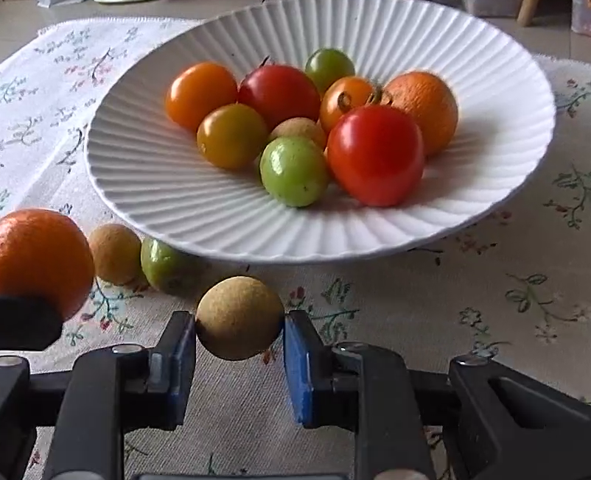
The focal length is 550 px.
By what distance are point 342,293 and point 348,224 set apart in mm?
27

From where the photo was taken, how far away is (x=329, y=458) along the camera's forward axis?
0.158 meters

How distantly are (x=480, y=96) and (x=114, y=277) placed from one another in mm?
176

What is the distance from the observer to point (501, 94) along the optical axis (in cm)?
22.4

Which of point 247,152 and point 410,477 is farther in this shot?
point 247,152

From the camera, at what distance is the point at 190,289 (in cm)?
20.7

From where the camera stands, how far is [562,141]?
25.0 centimetres

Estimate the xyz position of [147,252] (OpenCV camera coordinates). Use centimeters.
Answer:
(-5.5, 0.5, 19.9)

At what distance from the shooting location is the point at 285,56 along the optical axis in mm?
285

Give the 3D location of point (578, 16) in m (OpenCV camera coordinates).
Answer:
(0.577, -0.428, 0.927)

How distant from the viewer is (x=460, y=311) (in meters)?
0.189

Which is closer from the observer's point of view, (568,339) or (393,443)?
(393,443)

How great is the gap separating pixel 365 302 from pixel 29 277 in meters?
0.113

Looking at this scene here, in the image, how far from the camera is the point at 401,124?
0.607ft

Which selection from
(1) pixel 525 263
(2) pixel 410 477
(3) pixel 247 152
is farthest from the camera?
(3) pixel 247 152

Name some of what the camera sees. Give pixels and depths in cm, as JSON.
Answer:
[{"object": "small brown fruit", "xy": [239, 318], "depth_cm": 13.7}]

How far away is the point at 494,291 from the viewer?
196mm

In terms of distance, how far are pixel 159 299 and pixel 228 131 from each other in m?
0.075
